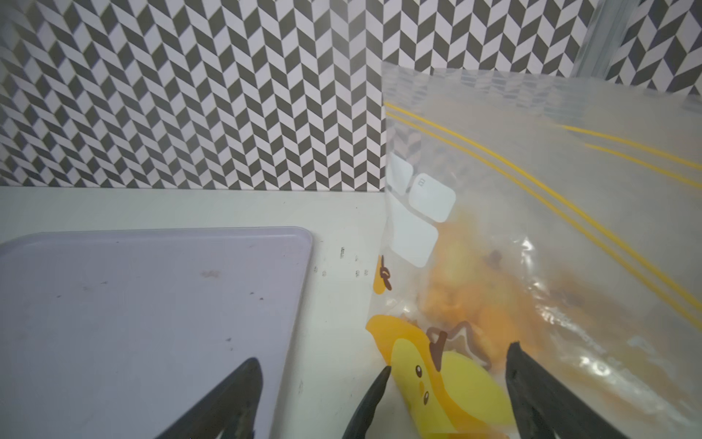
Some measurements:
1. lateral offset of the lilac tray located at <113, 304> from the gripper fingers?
25.6 cm left.
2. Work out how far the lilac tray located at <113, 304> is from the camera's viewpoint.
25.1 cm.
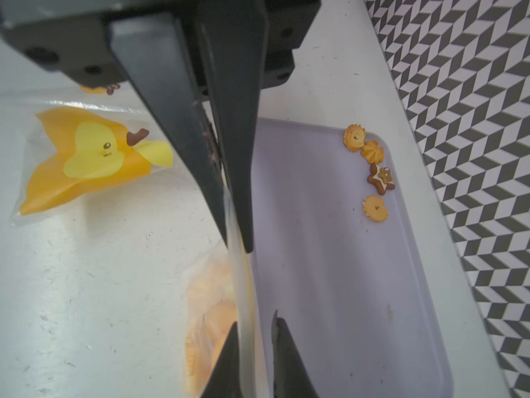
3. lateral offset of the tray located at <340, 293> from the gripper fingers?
14.2 cm right.
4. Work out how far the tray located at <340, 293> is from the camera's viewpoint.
31.1 cm.
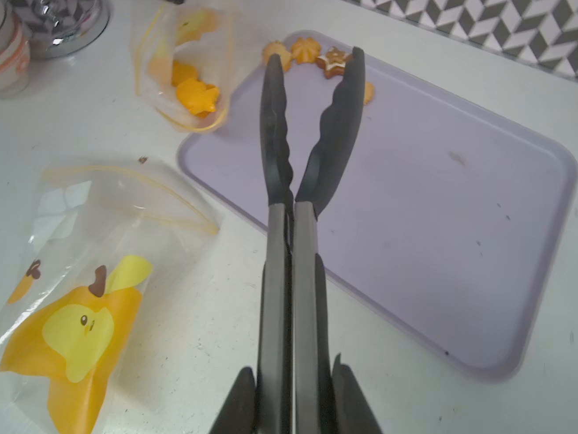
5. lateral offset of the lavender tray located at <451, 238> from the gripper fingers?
18.7 cm right.
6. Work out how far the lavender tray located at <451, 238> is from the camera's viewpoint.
30.0 cm.
